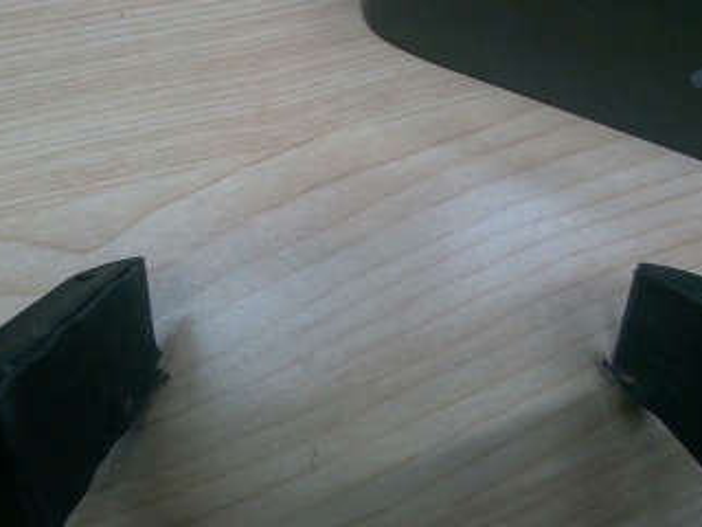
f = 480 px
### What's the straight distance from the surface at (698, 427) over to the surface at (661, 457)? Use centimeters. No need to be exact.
From the surface at (698, 427) to the surface at (661, 457) it is 2 centimeters.

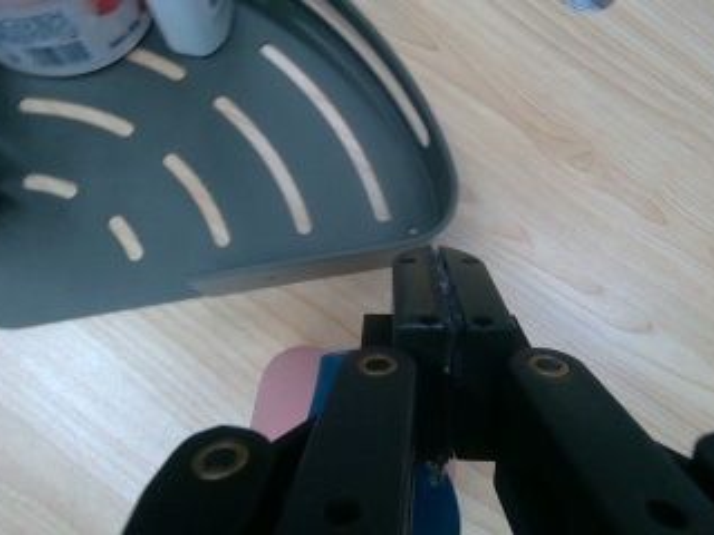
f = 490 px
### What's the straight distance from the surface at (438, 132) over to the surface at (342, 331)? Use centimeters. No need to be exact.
From the surface at (438, 132) to the surface at (342, 331) it is 10 centimeters.

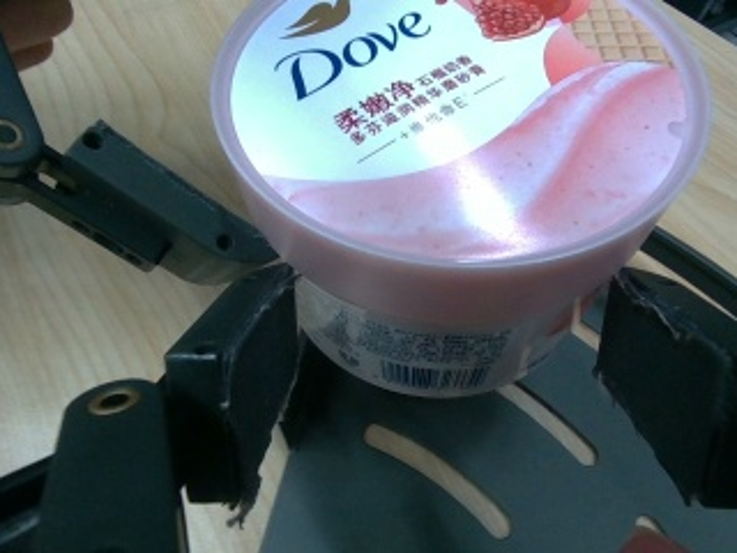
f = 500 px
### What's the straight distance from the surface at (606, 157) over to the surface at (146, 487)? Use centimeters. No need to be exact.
From the surface at (606, 157) to the surface at (146, 487) it is 7 centimeters.

